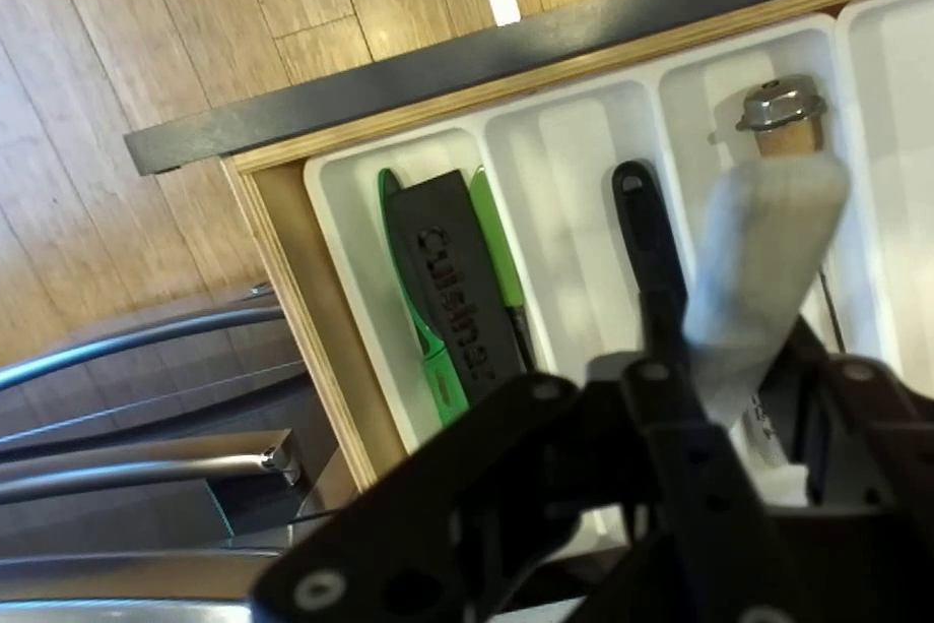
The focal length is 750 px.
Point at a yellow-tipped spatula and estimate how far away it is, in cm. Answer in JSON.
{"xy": [764, 266], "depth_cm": 13.1}
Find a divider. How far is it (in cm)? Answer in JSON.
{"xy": [672, 151], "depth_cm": 42.4}
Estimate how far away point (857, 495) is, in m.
0.105
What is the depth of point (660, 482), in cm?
9.2
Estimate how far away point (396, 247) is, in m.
0.430
